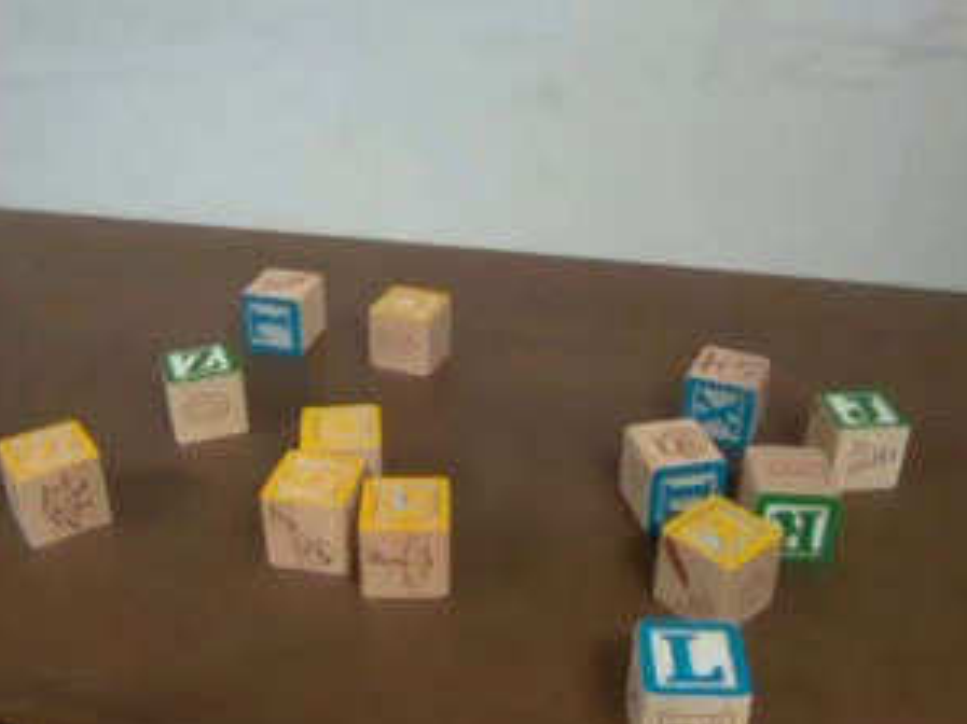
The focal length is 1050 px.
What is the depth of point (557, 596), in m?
0.371
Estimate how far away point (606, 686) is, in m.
0.334
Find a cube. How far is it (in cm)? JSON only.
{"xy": [722, 547], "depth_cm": 34.7}
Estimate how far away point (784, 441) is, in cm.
46.3
